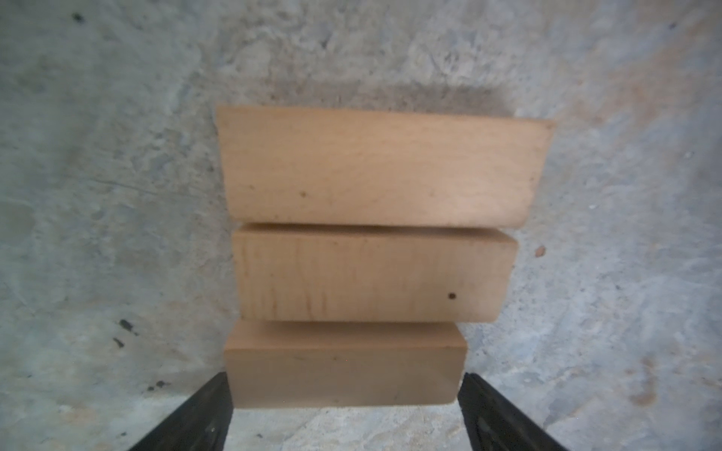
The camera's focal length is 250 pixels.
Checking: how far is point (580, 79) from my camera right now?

around 66 millimeters

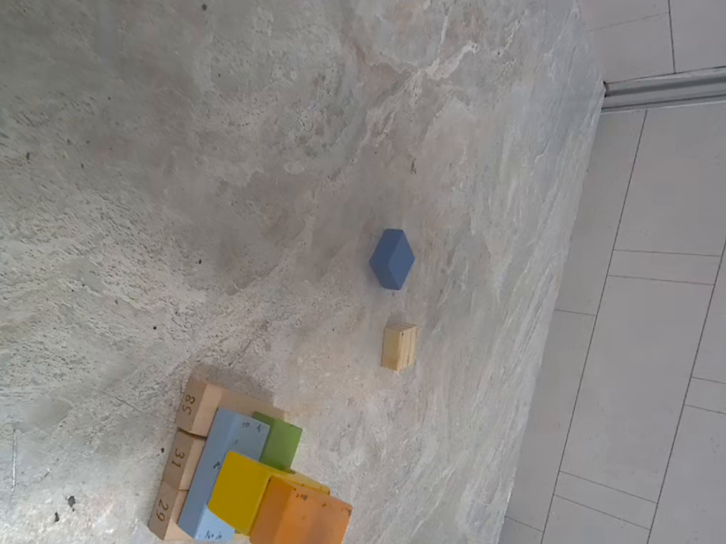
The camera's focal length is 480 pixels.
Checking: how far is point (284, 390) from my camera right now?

around 299 millimeters

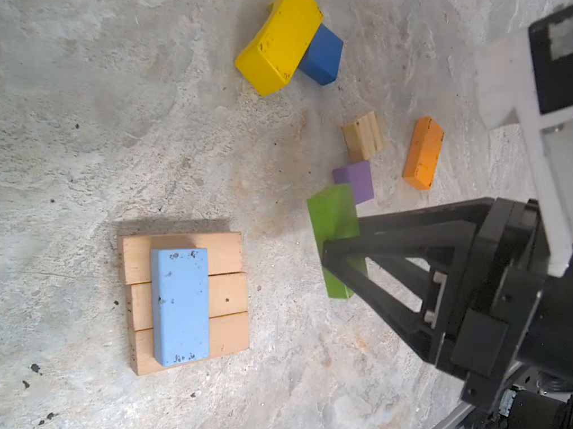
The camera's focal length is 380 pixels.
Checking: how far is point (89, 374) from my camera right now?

around 199 millimeters

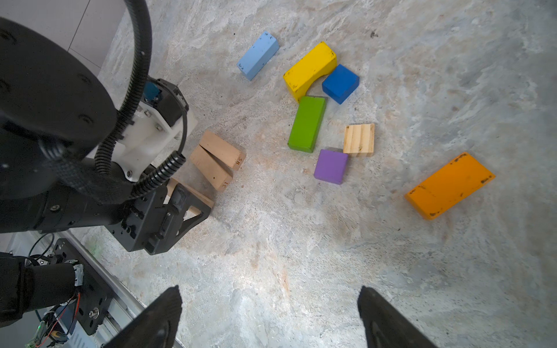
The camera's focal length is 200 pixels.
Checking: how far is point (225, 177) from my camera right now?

around 264 millimeters

